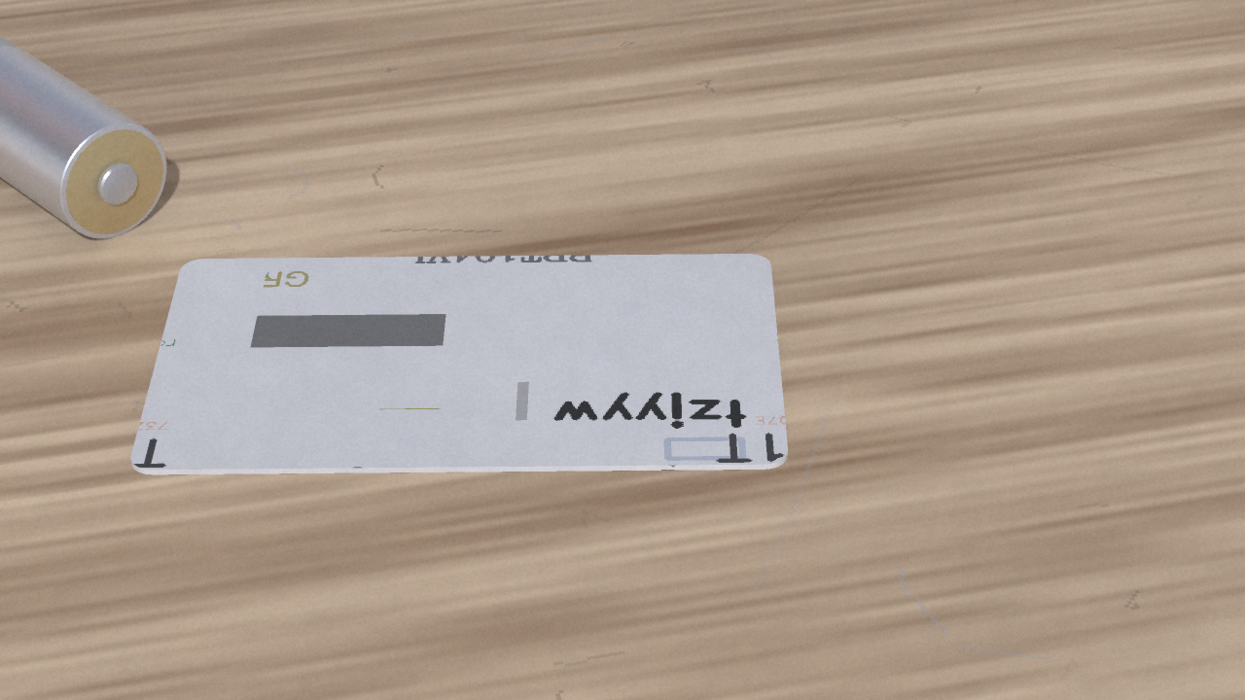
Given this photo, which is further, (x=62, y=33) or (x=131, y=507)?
(x=62, y=33)

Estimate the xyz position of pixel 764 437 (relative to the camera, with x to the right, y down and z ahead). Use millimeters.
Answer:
(19, 11, 362)

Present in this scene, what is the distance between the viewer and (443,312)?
0.39 m

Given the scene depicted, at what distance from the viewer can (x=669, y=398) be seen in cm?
37.0

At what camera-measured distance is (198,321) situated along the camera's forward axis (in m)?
0.39

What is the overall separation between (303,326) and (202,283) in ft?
0.07

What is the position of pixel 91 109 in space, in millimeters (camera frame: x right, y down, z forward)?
(-78, -36, 406)

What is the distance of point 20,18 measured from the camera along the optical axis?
474mm

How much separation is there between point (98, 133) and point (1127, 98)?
164 mm

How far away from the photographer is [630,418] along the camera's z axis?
366mm

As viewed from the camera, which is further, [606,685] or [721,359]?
[721,359]

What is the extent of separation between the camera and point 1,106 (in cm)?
41.2

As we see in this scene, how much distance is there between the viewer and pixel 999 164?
1.398 ft

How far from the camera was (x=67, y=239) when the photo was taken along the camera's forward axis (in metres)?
0.41

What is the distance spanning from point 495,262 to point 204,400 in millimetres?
52

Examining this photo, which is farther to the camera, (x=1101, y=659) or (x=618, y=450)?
(x=618, y=450)

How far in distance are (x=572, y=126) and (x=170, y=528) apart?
0.12m
